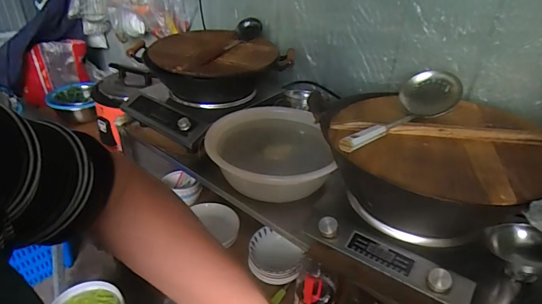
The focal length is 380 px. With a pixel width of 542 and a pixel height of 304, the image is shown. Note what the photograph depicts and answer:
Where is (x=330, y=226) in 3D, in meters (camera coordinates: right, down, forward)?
(0.119, 0.149, 0.756)

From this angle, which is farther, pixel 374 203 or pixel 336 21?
pixel 336 21

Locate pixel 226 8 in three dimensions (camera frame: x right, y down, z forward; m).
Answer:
(-0.122, -0.390, 1.035)

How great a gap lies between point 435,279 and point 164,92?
2.757 ft

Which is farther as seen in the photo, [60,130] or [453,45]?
[453,45]

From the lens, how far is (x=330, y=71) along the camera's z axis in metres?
1.083

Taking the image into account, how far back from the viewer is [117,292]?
1253 millimetres

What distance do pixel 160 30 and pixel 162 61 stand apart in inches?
12.08

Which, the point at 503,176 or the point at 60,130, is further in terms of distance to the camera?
the point at 503,176

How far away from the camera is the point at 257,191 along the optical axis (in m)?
0.884

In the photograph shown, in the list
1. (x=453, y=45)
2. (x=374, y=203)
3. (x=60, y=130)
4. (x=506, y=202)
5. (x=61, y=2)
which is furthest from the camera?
(x=61, y=2)

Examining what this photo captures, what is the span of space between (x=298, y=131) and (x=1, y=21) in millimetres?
1382

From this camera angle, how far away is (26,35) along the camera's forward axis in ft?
4.145

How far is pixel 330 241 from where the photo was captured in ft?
2.493

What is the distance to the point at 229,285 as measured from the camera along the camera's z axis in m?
0.354

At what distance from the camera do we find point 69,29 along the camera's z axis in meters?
1.308

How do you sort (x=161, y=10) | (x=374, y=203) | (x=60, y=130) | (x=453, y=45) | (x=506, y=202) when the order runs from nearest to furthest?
(x=60, y=130) → (x=506, y=202) → (x=374, y=203) → (x=453, y=45) → (x=161, y=10)

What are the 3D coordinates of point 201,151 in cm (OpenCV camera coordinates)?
(-17.7, -0.1, 97.1)

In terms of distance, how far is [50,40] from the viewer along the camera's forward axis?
1.270m

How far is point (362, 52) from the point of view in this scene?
1.019 m

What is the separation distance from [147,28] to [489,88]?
0.966 meters

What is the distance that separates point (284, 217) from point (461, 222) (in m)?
0.368

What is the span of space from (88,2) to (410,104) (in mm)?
1017
